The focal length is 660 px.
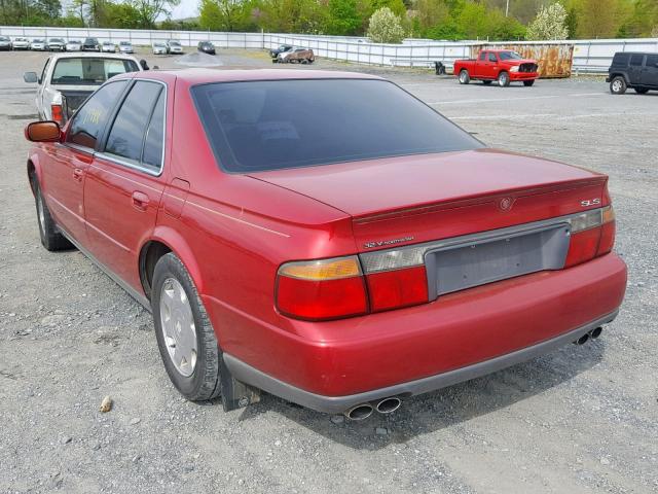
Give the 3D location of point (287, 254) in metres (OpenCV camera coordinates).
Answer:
(-0.16, 0.03, 2.47)

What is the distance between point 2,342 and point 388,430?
2.53 meters

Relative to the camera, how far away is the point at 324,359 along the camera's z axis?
7.88 ft

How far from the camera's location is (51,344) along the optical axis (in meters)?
4.06

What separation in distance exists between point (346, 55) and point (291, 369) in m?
58.4

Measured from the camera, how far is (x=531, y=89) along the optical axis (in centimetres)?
3023

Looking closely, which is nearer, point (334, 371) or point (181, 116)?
point (334, 371)

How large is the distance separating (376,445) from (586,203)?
4.82ft

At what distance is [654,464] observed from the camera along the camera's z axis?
2.79 meters

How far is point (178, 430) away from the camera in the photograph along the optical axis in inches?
122

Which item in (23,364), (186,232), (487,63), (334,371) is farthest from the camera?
(487,63)

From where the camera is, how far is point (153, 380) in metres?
3.60

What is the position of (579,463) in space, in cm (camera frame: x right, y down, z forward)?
(107, 92, 280)

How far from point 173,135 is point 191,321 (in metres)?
0.93

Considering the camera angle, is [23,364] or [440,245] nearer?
[440,245]

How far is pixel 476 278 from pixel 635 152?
1025 cm

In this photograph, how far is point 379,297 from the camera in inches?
97.7

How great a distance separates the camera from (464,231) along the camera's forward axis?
262 cm

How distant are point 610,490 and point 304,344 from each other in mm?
1370

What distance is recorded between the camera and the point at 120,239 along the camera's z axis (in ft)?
12.5

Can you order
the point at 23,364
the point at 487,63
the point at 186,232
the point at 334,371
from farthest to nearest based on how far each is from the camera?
1. the point at 487,63
2. the point at 23,364
3. the point at 186,232
4. the point at 334,371

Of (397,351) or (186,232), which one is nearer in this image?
(397,351)

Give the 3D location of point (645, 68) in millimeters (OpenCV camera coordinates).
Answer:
(12339, -6962, 25703)
